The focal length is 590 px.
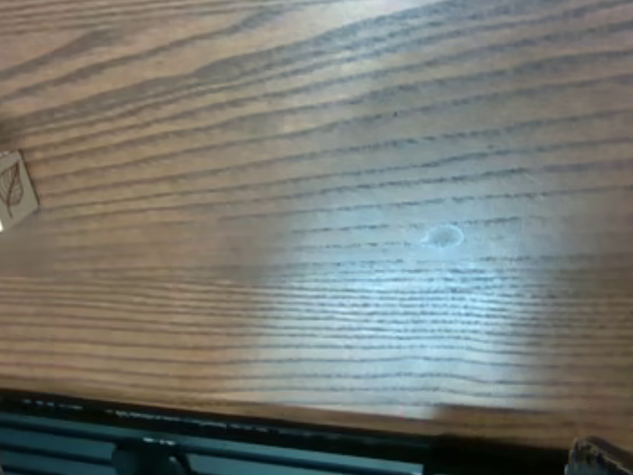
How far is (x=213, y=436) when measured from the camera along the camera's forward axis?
12.13 inches

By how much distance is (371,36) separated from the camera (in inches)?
8.54

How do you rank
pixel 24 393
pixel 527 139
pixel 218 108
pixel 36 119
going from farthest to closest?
1. pixel 24 393
2. pixel 36 119
3. pixel 218 108
4. pixel 527 139

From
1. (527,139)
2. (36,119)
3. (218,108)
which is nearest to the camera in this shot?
(527,139)

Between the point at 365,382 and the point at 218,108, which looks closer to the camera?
the point at 218,108

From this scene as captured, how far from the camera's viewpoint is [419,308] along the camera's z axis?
263mm

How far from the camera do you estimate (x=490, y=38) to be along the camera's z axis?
0.684 feet

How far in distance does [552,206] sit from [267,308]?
0.134 meters

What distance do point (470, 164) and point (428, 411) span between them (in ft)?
0.415

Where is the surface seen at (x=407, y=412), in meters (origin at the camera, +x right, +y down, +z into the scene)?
(0.045, 0.087, 0.290)

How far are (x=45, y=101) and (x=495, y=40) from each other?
7.58 inches

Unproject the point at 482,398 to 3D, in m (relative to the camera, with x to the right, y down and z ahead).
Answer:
(0.078, 0.075, 0.276)

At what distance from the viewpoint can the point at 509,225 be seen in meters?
0.237

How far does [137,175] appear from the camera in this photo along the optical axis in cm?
26.5

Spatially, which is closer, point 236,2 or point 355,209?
point 236,2

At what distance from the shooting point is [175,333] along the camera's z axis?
30.3 centimetres

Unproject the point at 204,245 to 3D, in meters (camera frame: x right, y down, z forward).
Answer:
(-0.053, 0.004, 0.274)

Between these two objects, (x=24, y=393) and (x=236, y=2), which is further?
(x=24, y=393)

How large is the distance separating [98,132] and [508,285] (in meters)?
0.192

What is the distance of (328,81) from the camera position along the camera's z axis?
0.227 m

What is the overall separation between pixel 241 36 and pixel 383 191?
8.3 centimetres

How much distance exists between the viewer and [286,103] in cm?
23.5

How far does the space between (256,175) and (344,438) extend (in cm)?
14.3
